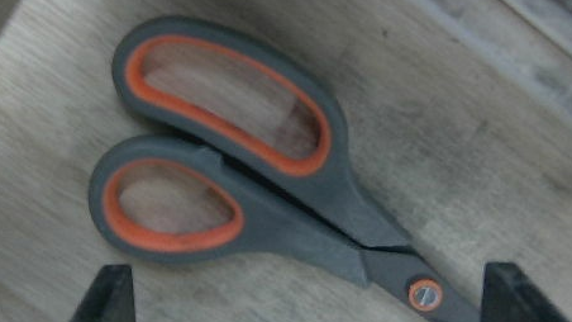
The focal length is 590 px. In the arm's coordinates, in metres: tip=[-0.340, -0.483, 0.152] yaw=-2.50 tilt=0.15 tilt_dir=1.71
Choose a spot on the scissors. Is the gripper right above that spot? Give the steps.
Scissors: at (281, 204)
Going straight down, the gripper lands at: (309, 227)
Gap right in the image ≈ -0.009 m
Gap up in the image ≈ 0.007 m
Image right, in the arm's axes = (cos(yaw), sin(yaw)) = (cos(-2.50), sin(-2.50)) = (-0.801, -0.598)
Image up, in the arm's axes = (-sin(yaw), cos(yaw)) = (0.598, -0.801)
Move = gap right × image right + gap up × image up = -0.009 × (-0.801, -0.598) + 0.007 × (0.598, -0.801) = (0.011, 0.000) m
Goal = tip + move = (-0.340, -0.483) + (0.011, 0.000) = (-0.329, -0.483) m
Distance to move = √(0.011² + 0.000²) = 0.011 m
Lined up (within 0.02 m)? 0.011 < 0.02, so yes
